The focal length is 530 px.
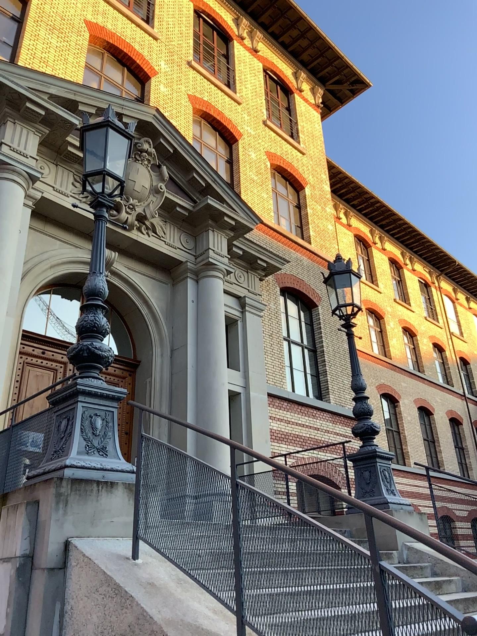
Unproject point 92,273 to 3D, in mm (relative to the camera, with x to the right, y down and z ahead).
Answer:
(-1314, -344, 4770)

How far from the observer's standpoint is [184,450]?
3.34 m

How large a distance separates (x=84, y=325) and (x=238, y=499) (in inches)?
96.5

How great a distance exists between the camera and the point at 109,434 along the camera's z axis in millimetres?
4133

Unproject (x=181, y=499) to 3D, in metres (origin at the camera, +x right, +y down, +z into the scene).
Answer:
(-0.34, 1.15, 3.22)

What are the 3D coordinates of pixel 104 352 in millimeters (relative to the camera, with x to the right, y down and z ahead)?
(-1136, 353, 4508)

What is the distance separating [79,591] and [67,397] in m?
1.64

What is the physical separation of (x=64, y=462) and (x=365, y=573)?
97.8 inches

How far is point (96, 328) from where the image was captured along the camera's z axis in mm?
4605

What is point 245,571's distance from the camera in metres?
2.66

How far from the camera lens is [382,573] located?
193cm

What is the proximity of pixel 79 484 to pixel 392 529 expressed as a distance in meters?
2.44

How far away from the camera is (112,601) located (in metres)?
2.94

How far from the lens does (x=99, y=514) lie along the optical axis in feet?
12.0

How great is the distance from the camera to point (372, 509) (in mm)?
2012

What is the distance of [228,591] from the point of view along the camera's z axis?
8.92ft
